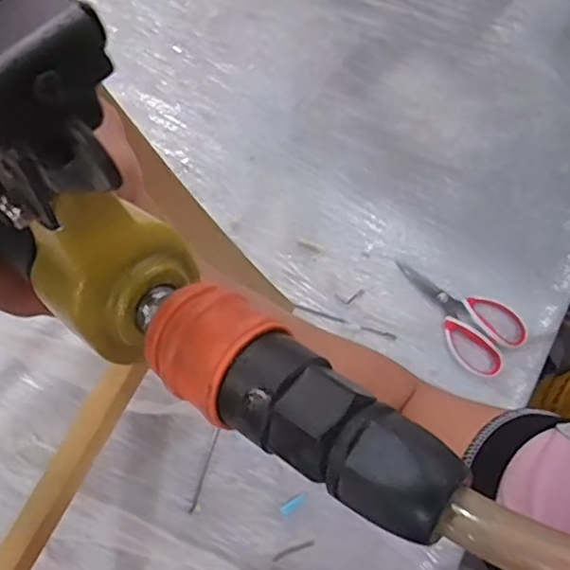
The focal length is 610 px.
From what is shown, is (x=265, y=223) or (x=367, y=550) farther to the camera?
(x=265, y=223)

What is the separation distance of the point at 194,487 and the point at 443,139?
579mm

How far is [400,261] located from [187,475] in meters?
0.393

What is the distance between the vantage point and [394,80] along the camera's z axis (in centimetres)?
87.6

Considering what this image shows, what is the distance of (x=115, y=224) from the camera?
147mm

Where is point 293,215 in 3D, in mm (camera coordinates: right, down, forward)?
(11, -94, 828)

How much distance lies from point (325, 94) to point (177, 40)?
0.231m

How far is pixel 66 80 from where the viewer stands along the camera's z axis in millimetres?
94

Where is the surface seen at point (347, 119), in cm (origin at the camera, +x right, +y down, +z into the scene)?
(8.7, -23.1, 85.1)

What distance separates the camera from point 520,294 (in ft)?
2.670

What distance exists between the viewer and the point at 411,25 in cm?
89.5

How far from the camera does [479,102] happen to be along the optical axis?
2.863ft

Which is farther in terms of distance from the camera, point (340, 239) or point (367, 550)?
point (340, 239)

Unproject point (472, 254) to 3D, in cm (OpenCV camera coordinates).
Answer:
(25.3, -4.2, 82.6)

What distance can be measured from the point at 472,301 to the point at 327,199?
237 mm

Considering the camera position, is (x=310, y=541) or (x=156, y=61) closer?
(x=310, y=541)

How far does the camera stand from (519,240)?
83.8 centimetres

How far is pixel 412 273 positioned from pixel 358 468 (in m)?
0.724

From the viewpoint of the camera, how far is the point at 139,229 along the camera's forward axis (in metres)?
0.155

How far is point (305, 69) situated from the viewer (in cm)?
84.8

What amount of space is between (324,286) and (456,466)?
0.694 m
